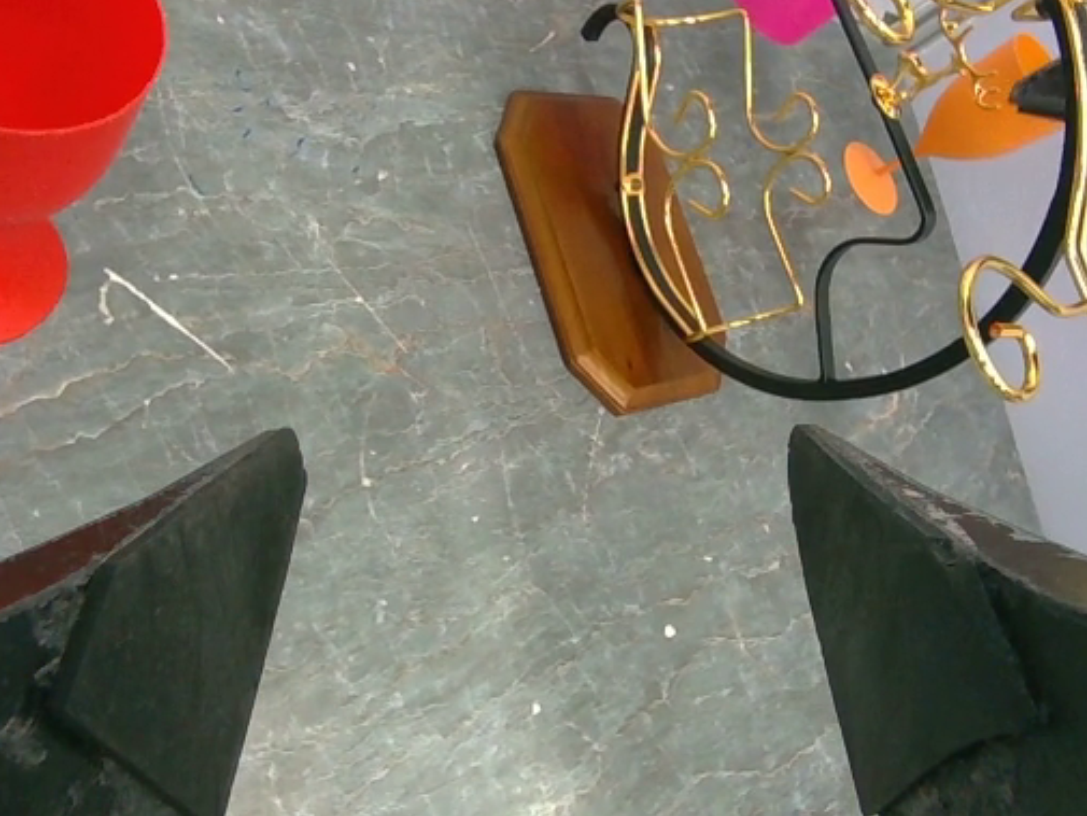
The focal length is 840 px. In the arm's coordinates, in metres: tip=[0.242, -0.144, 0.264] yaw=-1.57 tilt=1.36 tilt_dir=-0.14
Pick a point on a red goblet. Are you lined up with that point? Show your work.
Red goblet: pixel (7, 20)
Where the gripper would land if lowered vertically: (190, 606)
Gap right in the image ≈ -0.110 m
Gap up in the image ≈ 0.156 m
Image right, in the arm's axes = (cos(yaw), sin(yaw)) = (cos(-1.57), sin(-1.57)) = (0.001, -1.000)
Image up, in the arm's axes = (-sin(yaw), cos(yaw)) = (1.000, 0.001)
Move = gap right × image right + gap up × image up = -0.110 × (0.001, -1.000) + 0.156 × (1.000, 0.001) = (0.156, 0.110) m
Goal = tip + move = (0.242, -0.144) + (0.156, 0.110) = (0.398, -0.034) m
Length of the move = √(0.156² + 0.110²) = 0.191 m
Lined up (within 0.02 m)? 0.191 ≥ 0.02, so no
